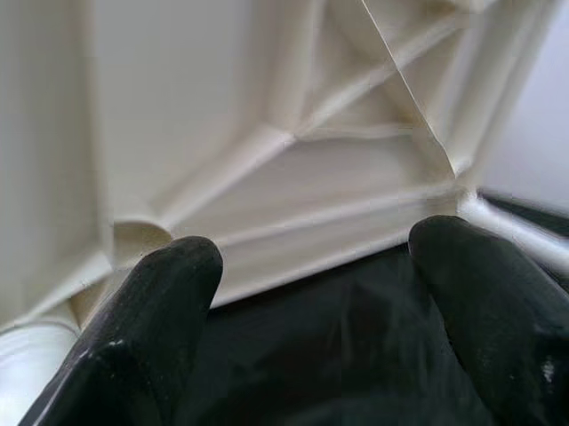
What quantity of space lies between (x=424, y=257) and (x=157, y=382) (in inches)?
2.67

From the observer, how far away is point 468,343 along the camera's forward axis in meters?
0.070

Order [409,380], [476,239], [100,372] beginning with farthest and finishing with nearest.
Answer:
[409,380], [476,239], [100,372]

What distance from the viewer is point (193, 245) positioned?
9.0 centimetres

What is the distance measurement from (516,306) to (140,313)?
65 mm

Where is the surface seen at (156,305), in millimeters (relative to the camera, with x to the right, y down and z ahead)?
(-23, 18, 66)

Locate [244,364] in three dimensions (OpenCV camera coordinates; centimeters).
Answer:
(-2.7, 10.5, 24.1)

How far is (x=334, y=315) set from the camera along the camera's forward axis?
0.304m

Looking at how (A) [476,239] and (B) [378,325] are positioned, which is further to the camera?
(B) [378,325]

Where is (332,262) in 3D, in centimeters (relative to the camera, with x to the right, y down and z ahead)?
(4.7, 5.4, 35.7)

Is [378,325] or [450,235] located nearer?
[450,235]

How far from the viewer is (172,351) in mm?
68

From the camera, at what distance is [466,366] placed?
0.237ft

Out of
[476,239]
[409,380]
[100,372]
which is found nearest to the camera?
[100,372]

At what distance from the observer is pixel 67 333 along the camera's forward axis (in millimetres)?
190

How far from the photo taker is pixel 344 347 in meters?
0.273

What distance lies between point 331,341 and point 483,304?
8.90 inches

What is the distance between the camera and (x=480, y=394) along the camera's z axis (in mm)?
69

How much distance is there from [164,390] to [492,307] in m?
0.061

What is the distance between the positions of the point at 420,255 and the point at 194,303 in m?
0.059

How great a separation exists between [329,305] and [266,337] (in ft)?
0.233

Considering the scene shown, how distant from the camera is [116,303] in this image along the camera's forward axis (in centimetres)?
6.5

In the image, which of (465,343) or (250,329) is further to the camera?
(250,329)
